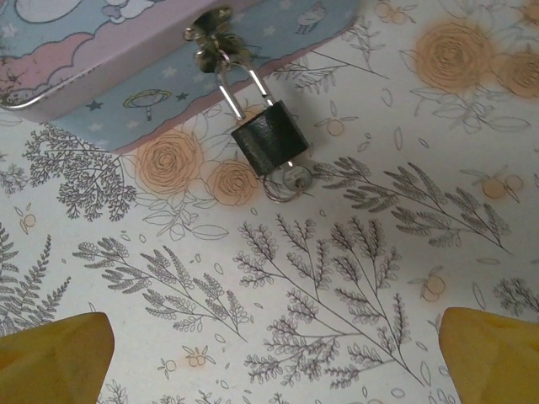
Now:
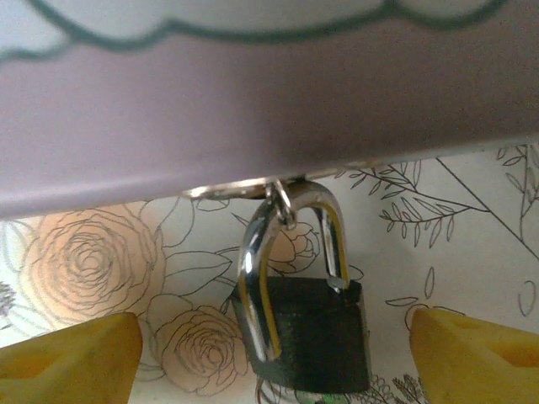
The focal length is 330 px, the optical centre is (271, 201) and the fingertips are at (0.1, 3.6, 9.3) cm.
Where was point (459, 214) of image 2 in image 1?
[334, 71]
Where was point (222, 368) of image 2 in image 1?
[244, 187]
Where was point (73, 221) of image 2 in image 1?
[152, 145]
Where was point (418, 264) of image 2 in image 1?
[323, 102]
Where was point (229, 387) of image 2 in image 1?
[251, 196]
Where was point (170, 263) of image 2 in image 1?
[203, 146]
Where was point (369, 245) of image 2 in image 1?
[296, 103]
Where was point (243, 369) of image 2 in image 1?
[255, 184]
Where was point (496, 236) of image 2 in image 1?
[357, 75]
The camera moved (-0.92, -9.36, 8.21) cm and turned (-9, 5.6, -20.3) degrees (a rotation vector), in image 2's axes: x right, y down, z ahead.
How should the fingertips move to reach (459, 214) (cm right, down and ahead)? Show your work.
In image 1: (334, 71)
Lens distortion: small
Corrected for the turn = (334, 71) rotated by (9, -5.6, 20.3) degrees = (357, 38)
Disparity in y = 38 - 214 = -176 px
Pixels from centre = 38 - 201 = -163 px
Depth = (focal length * move down - pixels from centre * move ahead) / disparity = (330 * (-9.36) - (-163) * 8.21) / (-176) = (-3088.8 - (-1338.23)) / (-176) = -1750.57 / (-176) = 9.9 cm
Right of the camera = (x - centre x) * depth / focal length = (459 - 271) * 9.9 / 330 = 5.6 cm
Down from the camera = (y - centre y) * depth / focal length = (214 - 201) * 9.9 / 330 = 0.4 cm
From the fingertips = (right, down, depth) - fingertips = (5.6, 0.4, 9.9) - (0.1, 3.6, 9.3) = (5.5, -3.2, 0.6) cm
Between the fingers? no
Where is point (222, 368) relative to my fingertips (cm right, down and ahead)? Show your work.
In image 1: (244, 187)
Lens distortion: small
Corrected for the turn = (244, 187) rotated by (9, -5.6, 20.3) degrees = (227, 120)
Disparity in y = 120 - 368 = -248 px
Pixels from centre = 120 - 201 = -81 px
Depth = (focal length * move down - pixels from centre * move ahead) / disparity = (330 * (-9.36) - (-81) * 8.21) / (-248) = (-3088.8 - (-665.01)) / (-248) = -2423.79 / (-248) = 9.8 cm
Right of the camera = (x - centre x) * depth / focal length = (222 - 271) * 9.8 / 330 = -1.5 cm
Down from the camera = (y - centre y) * depth / focal length = (368 - 201) * 9.8 / 330 = 5.0 cm
From the fingertips = (right, down, depth) - fingertips = (-1.5, 5.0, 9.8) - (0.1, 3.6, 9.3) = (-1.6, 1.4, 0.5) cm
Between the fingers? maybe
